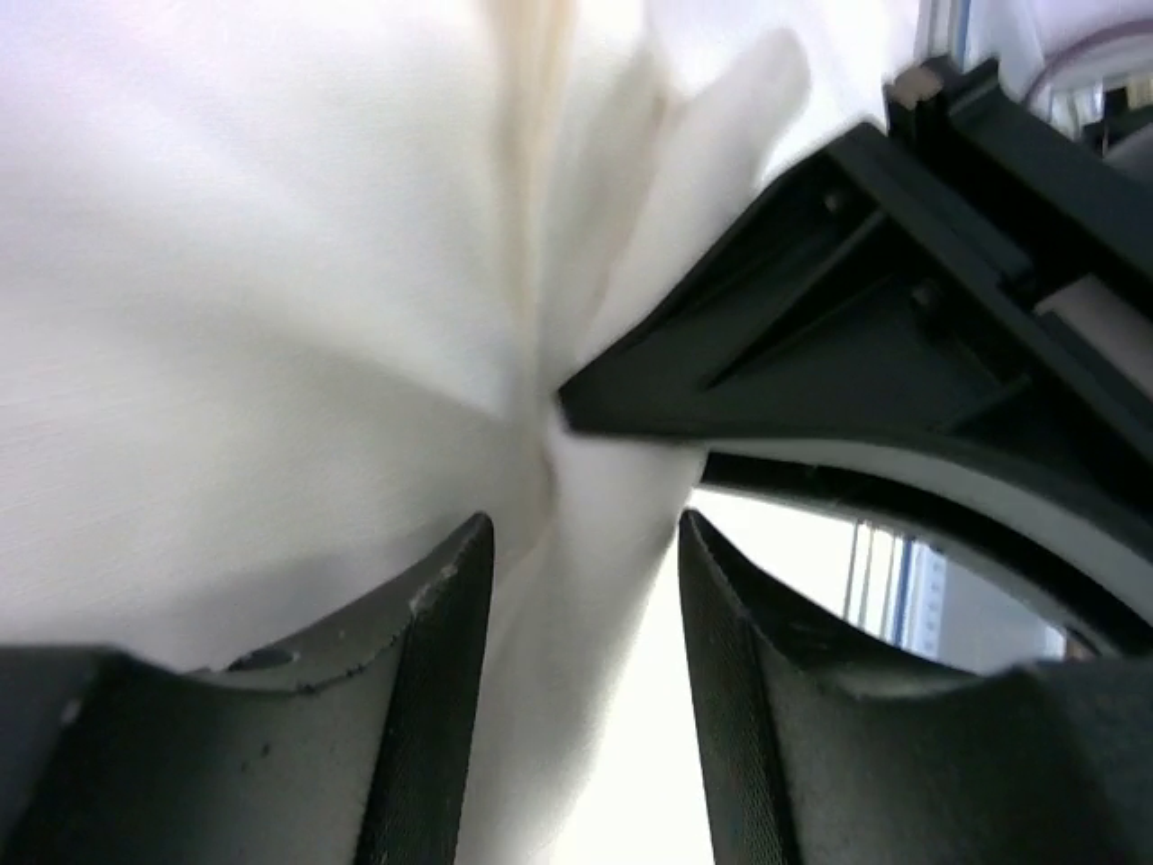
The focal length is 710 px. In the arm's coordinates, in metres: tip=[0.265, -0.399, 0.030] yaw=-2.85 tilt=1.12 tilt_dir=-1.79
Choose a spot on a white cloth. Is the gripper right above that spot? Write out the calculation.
White cloth: pixel (321, 242)
Going straight down, the gripper lands at: (513, 517)
Offset right in the image ≈ -0.049 m
Offset up in the image ≈ 0.052 m
Image right, in the arm's axes = (cos(yaw), sin(yaw)) = (cos(-2.85), sin(-2.85)) = (-0.958, -0.287)
Image up, in the arm's axes = (-sin(yaw), cos(yaw)) = (0.287, -0.958)
Move = offset right × image right + offset up × image up = -0.049 × (-0.958, -0.287) + 0.052 × (0.287, -0.958) = (0.062, -0.036) m
New position = tip + move = (0.265, -0.399) + (0.062, -0.036) = (0.327, -0.435) m
Distance to move = √(0.062² + (-0.036)²) = 0.072 m
Lined up (within 0.02 m)? 0.072 ≥ 0.02, so no
